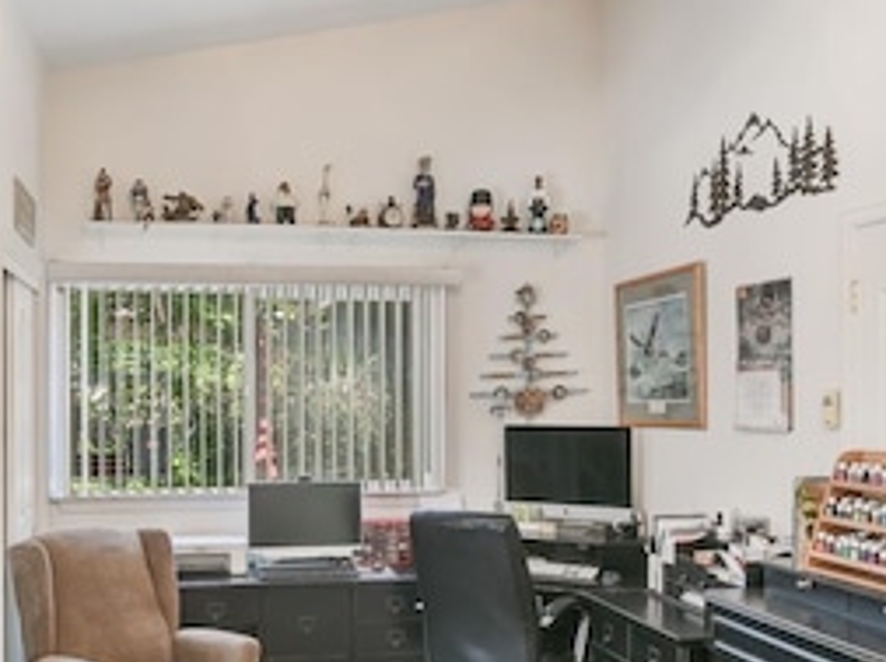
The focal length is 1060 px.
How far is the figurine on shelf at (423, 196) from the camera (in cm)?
506.2
